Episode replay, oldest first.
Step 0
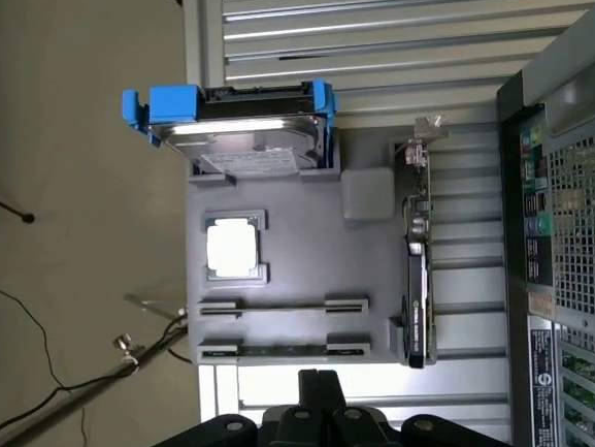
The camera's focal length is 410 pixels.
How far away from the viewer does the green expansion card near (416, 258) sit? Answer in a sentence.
From the lens, the green expansion card near (416, 258) is about 28.0cm away.
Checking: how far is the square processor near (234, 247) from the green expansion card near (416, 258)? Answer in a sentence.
The vector from the square processor near (234, 247) to the green expansion card near (416, 258) has a length of 15.4cm.
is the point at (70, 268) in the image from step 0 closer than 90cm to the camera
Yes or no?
No
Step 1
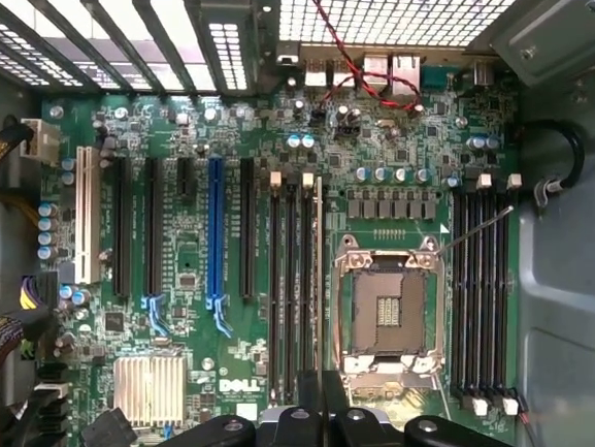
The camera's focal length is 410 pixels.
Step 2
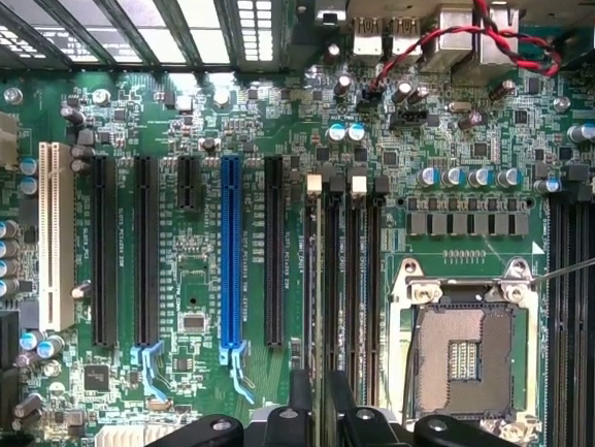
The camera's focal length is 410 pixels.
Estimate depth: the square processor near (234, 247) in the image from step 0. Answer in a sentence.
From where the picture was taken, the square processor near (234, 247) in the image from step 0 is about 35.2cm away.
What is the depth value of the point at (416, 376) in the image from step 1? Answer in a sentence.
The point at (416, 376) in the image from step 1 is at a depth of 26.8cm.
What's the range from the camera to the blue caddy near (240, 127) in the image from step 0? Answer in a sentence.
The distance between the camera and the blue caddy near (240, 127) in the image from step 0 comes out to 22.4cm.
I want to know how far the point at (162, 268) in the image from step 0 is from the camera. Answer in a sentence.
The point at (162, 268) in the image from step 0 sits 123.0cm from the camera.
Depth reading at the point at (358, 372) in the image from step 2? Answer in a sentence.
The picture puts the point at (358, 372) in the image from step 2 at a depth of 20.0cm.
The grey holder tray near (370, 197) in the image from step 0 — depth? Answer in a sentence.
The grey holder tray near (370, 197) in the image from step 0 lies at roughly 22.3cm from the camera.
